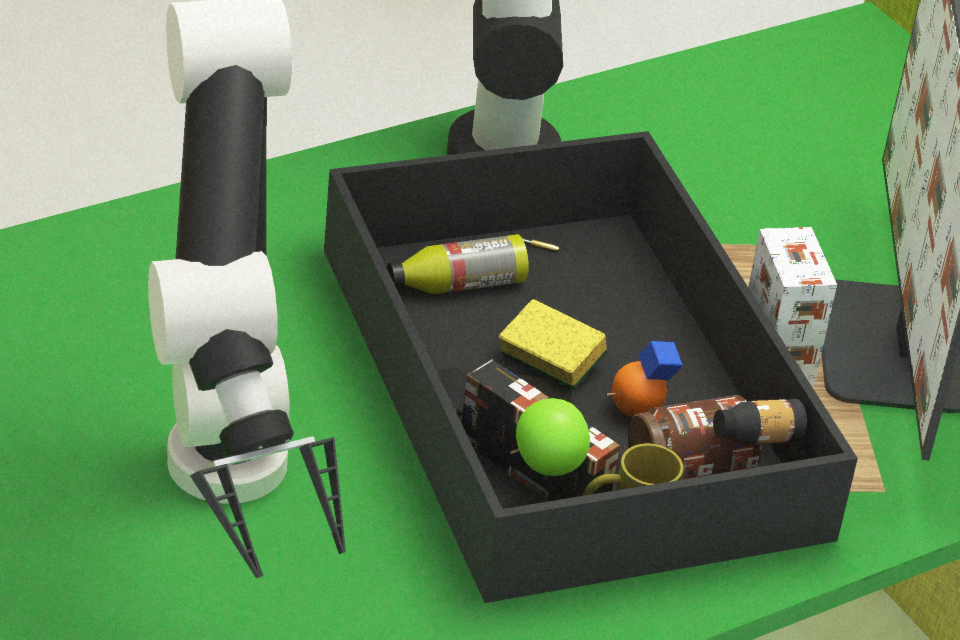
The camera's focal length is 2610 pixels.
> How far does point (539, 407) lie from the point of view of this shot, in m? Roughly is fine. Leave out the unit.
2.7
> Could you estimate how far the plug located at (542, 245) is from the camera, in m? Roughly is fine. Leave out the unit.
3.1
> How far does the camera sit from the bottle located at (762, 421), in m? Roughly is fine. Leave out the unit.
2.8
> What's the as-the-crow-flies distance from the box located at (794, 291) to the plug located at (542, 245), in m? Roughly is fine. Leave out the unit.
0.4
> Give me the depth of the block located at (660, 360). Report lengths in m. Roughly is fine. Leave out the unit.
2.9
